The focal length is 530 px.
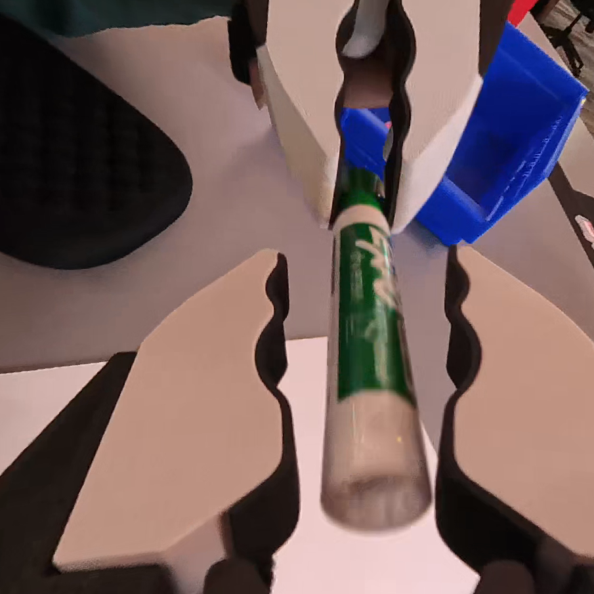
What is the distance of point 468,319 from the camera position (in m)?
0.097

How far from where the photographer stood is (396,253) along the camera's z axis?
1.308ft

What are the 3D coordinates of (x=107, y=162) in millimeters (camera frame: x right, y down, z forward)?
(-100, -75, 309)

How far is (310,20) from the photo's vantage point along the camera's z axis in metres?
0.159

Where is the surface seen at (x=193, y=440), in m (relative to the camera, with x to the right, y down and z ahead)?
(-0.014, 0.021, 0.080)

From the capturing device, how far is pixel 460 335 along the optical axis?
0.320ft

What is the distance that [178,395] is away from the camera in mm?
87

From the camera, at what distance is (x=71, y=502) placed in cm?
7.3

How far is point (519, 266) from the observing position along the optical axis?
18.28 inches

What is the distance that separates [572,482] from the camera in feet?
0.216

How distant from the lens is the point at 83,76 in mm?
341

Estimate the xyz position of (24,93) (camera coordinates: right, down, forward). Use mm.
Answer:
(-145, -113, 314)
